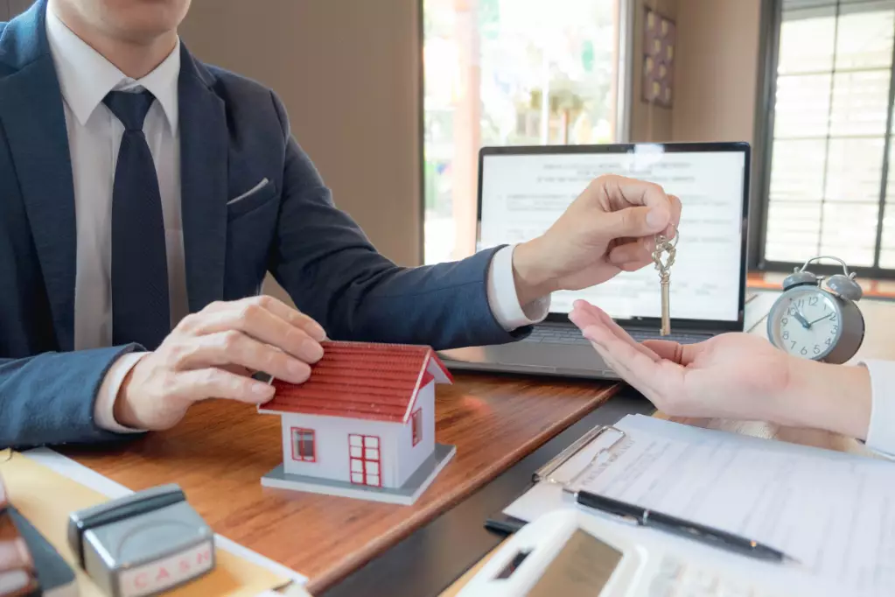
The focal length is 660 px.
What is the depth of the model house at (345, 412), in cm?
54.5
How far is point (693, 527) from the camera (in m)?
0.460
